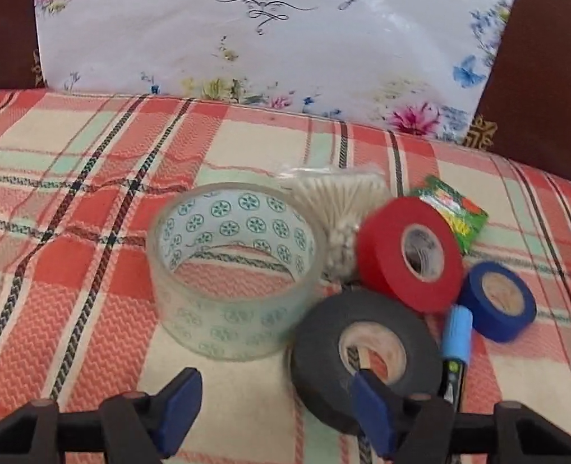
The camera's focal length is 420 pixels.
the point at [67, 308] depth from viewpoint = 7.7 inches
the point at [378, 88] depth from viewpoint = 15.5 inches
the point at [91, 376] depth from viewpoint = 6.8 inches
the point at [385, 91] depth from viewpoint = 15.6 inches
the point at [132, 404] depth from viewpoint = 3.5 inches
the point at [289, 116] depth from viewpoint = 15.1 inches
